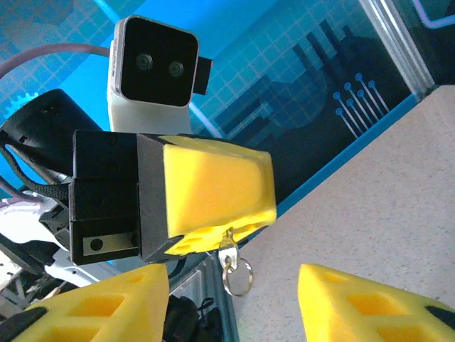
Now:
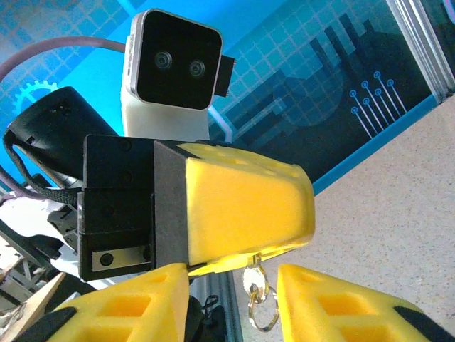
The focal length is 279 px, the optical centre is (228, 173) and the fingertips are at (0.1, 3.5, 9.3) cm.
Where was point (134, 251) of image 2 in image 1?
[122, 236]
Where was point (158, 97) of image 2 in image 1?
[141, 95]
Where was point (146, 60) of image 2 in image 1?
[129, 62]
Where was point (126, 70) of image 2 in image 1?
[111, 71]
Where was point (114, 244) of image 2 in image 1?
[103, 230]
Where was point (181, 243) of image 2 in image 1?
[162, 220]
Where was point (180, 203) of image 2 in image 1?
[159, 185]
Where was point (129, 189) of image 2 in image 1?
[116, 179]
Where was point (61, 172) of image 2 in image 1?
[52, 170]
